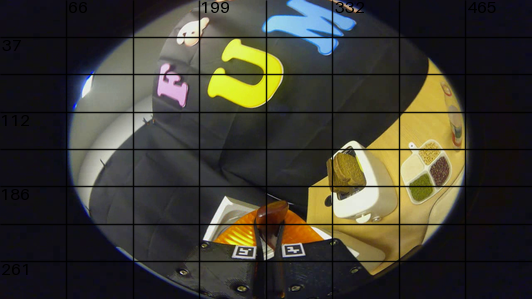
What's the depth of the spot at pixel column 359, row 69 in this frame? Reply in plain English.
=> Maybe 30.0 centimeters.
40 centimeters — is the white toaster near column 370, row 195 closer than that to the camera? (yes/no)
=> Yes
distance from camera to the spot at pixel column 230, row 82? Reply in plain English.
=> About 48.3 centimeters from the camera.
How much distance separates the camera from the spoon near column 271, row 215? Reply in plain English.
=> Estimated at 9.6 centimeters.
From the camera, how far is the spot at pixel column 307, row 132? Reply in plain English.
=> About 55.1 centimeters from the camera.
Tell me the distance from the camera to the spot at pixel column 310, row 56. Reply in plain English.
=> Roughly 33.6 centimeters.
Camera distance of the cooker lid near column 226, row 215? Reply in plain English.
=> About 25.4 centimeters.
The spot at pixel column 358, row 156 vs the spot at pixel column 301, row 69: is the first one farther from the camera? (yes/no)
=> No
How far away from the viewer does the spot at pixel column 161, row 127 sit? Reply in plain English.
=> Roughly 68.2 centimeters from the viewpoint.
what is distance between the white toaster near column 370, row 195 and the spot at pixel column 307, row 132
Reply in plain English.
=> I get 41.2 centimeters.
